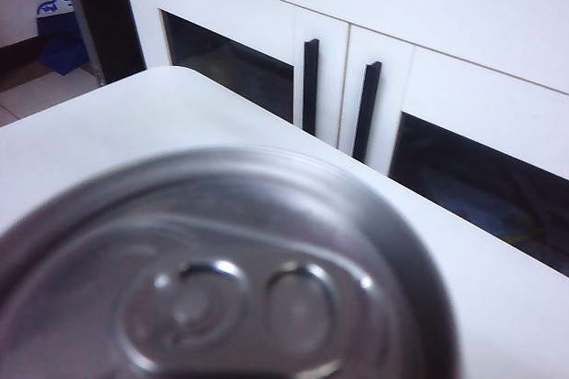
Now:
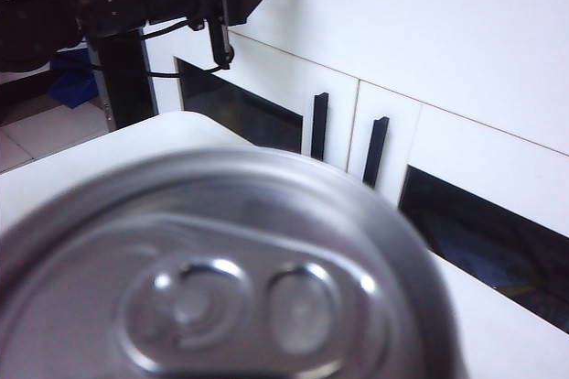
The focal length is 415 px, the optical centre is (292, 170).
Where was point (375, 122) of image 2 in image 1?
[367, 67]
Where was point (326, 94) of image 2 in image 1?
[316, 40]
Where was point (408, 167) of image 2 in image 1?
[402, 114]
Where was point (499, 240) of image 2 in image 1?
[495, 185]
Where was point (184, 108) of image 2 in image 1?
[172, 61]
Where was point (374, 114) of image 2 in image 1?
[366, 60]
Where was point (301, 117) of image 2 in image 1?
[292, 67]
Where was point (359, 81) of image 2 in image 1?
[350, 24]
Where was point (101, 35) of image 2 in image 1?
moved
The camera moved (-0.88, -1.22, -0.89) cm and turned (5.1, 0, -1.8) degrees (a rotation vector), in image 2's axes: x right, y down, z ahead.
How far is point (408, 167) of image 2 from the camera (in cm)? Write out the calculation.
Same point in image 1: (402, 114)
Lens distortion: small
Corrected for the turn = (402, 114) rotated by (-5.1, 0, 1.8) degrees = (402, 155)
Parallax in y = 155 - 167 = -12 px
Pixels from centre = 155 - 170 = -15 px
Depth = (focal length * move down - pixels from centre * move ahead) / parallax = (415 * (-1.22) - (-15) * (-0.89)) / (-12) = (-506.3 - 13.35) / (-12) = -519.65 / (-12) = 43.3 cm
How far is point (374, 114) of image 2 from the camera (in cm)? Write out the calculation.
Same point in image 1: (366, 60)
Lens distortion: small
Corrected for the turn = (366, 60) rotated by (-5.1, 0, 1.8) degrees = (367, 101)
Parallax in y = 101 - 114 = -13 px
Pixels from centre = 101 - 170 = -69 px
Depth = (focal length * move down - pixels from centre * move ahead) / parallax = (415 * (-1.22) - (-69) * (-0.89)) / (-13) = (-506.3 - 61.41) / (-13) = -567.71 / (-13) = 43.7 cm
